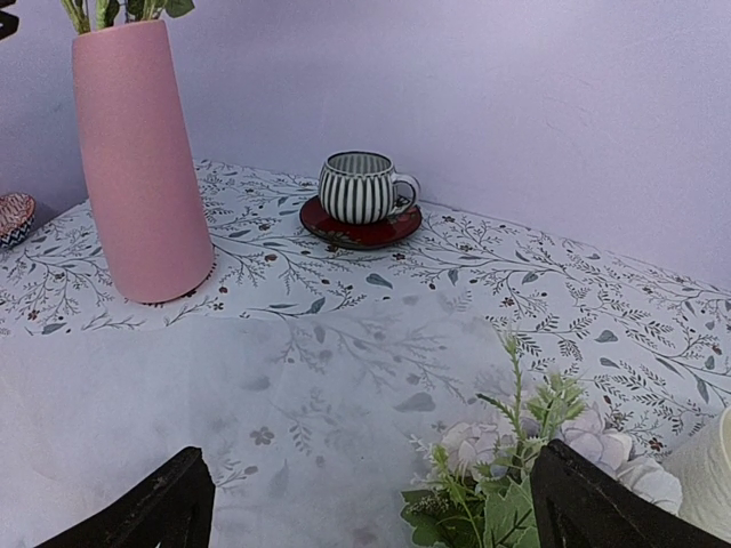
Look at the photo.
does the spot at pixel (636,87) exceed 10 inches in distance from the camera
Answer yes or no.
yes
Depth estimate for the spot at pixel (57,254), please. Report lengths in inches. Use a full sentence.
From the viewpoint of this photo, the spot at pixel (57,254) is 17.2 inches away.
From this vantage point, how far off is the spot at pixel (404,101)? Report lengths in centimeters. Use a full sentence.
Relative to the camera, the spot at pixel (404,101) sits at a depth of 50.6 centimeters.
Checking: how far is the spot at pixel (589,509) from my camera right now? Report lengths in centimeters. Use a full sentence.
The camera is separated from the spot at pixel (589,509) by 6.5 centimeters.
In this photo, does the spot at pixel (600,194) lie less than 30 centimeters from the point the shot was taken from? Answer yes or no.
no
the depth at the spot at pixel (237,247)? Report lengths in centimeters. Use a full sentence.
In camera coordinates, the spot at pixel (237,247) has a depth of 46.3 centimeters.
